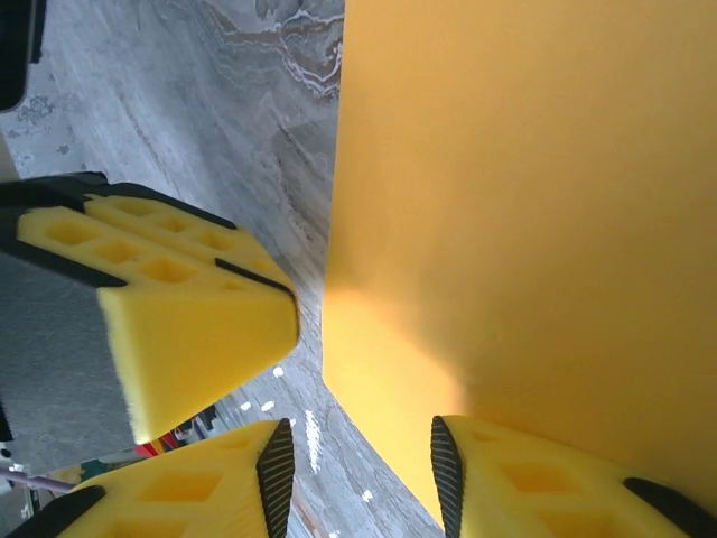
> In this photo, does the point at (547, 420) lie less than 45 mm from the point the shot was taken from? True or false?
false
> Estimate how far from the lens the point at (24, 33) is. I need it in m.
around 0.110 m
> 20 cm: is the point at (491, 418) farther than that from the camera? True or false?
false
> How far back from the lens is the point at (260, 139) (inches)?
around 5.0 in
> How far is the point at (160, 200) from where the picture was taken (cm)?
around 12.9 cm
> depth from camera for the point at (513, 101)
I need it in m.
around 0.060 m
